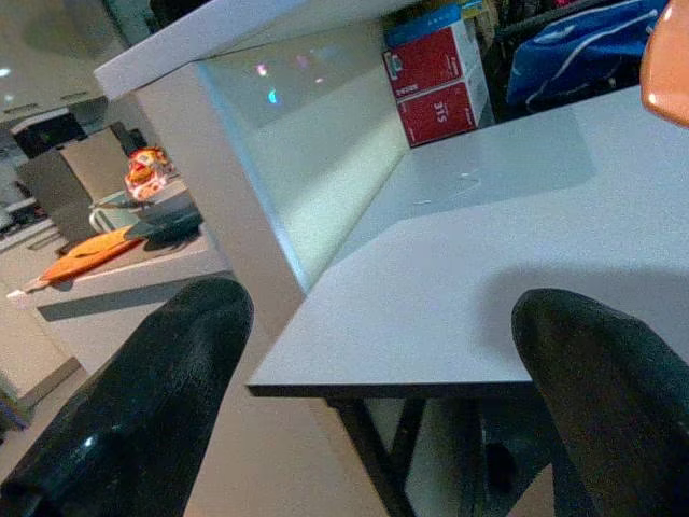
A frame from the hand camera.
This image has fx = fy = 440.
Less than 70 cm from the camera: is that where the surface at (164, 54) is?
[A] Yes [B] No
A
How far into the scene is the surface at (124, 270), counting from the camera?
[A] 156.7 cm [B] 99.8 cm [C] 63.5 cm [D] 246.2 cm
C
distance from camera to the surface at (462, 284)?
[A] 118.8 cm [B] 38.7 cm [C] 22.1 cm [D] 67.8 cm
B
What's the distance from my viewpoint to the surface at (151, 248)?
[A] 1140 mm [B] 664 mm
B
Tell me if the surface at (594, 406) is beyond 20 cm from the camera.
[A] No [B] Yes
A
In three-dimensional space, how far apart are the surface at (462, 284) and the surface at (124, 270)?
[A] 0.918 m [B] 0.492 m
B
